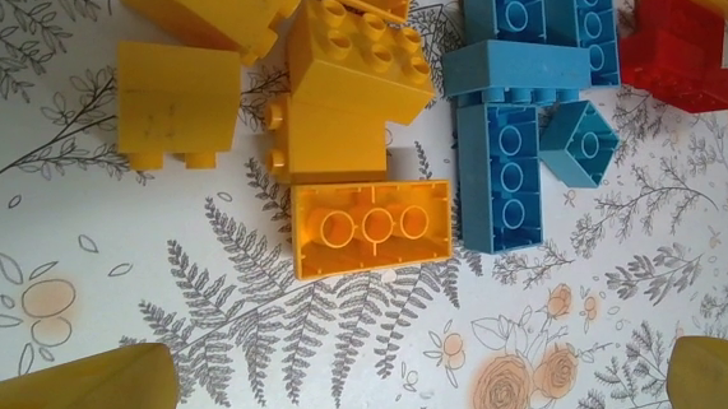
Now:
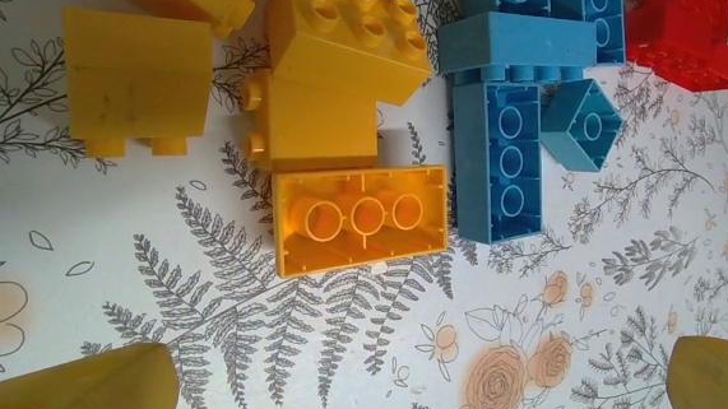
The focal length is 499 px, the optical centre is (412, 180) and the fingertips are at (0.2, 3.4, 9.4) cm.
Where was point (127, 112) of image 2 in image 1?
[167, 129]
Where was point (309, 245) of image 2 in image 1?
[324, 251]
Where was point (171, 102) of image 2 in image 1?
[204, 120]
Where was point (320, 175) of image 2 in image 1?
[334, 187]
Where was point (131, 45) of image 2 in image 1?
[173, 71]
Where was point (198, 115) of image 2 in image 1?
[227, 132]
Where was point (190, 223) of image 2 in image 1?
[217, 231]
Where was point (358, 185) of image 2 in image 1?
[369, 197]
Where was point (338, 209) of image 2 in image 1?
[350, 218]
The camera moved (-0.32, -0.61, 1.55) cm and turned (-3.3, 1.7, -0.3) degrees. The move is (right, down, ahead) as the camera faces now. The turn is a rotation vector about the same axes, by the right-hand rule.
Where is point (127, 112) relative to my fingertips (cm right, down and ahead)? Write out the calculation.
Same point in image 1: (167, 129)
Lens distortion: small
Without the rotation = (167, 129) rotated by (3.3, -1.7, 0.3) degrees = (147, 97)
Parallax in x = 147 - 127 = 20 px
Pixels from centre = 147 - 412 = -265 px
Depth = (focal length · move right - pixels from centre · move ahead) / parallax = (499 · (-0.32) - (-265) · 1.55) / 20 = (-159.68 - (-410.75)) / 20 = 251.07 / 20 = 12.6 cm
Right of the camera = (x - centre x) · depth / focal length = (127 - 412) · 12.6 / 499 = -7.2 cm
Down from the camera = (y - centre y) · depth / focal length = (112 - 180) · 12.6 / 499 = -1.7 cm
From the fingertips = (right, down, depth) - fingertips = (-7.2, -1.7, 12.6) - (0.2, 3.4, 9.4) = (-7.4, -5.1, 3.2) cm
Is that point where the fingertips would close? no
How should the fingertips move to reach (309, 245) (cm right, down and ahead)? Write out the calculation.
Same point in image 1: (324, 251)
Lens distortion: small
Without the rotation = (324, 251) rotated by (3.3, -1.7, 0.3) degrees = (309, 222)
Parallax in y = 222 - 245 = -23 px
Pixels from centre = 222 - 180 = 42 px
Depth = (focal length · move down - pixels from centre · move ahead) / parallax = (499 · (-0.61) - 42 · 1.55) / (-23) = (-304.39 - 65.1) / (-23) = -369.49 / (-23) = 16.1 cm
Right of the camera = (x - centre x) · depth / focal length = (309 - 412) · 16.1 / 499 = -3.3 cm
Down from the camera = (y - centre y) · depth / focal length = (245 - 180) · 16.1 / 499 = 2.1 cm
From the fingertips = (right, down, depth) - fingertips = (-3.3, 2.1, 16.1) - (0.2, 3.4, 9.4) = (-3.5, -1.3, 6.7) cm
Is that point where the fingertips would close? no
